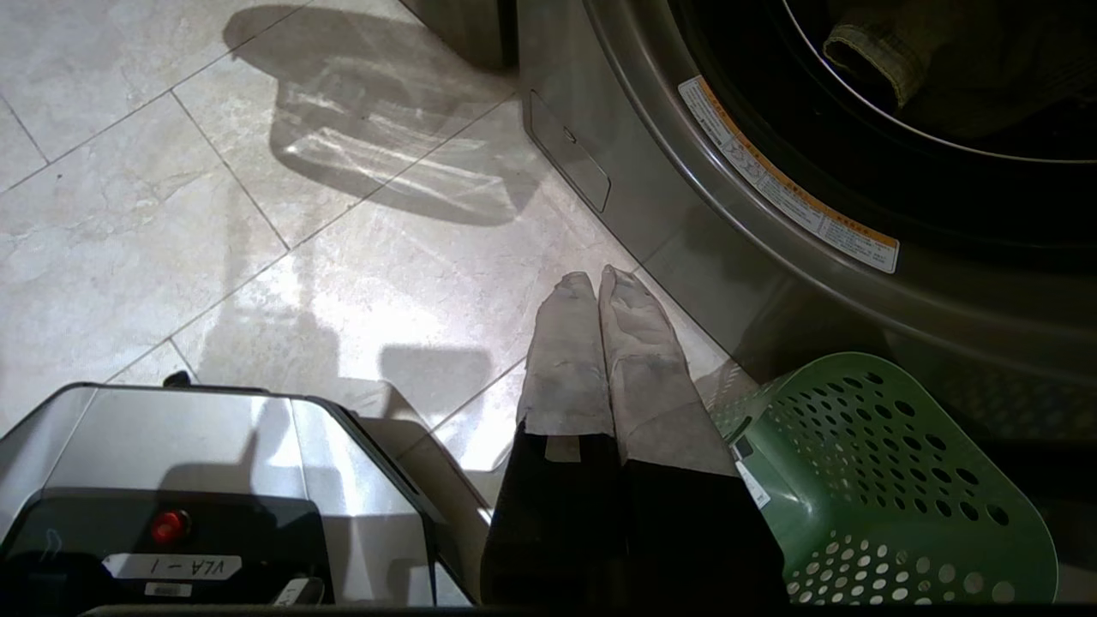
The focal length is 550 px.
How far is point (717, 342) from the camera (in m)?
0.779
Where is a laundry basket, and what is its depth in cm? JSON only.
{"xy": [884, 488], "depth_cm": 60.7}
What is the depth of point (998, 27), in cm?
44.2
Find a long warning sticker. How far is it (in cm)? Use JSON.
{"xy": [788, 188], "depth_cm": 47.0}
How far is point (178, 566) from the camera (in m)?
0.481
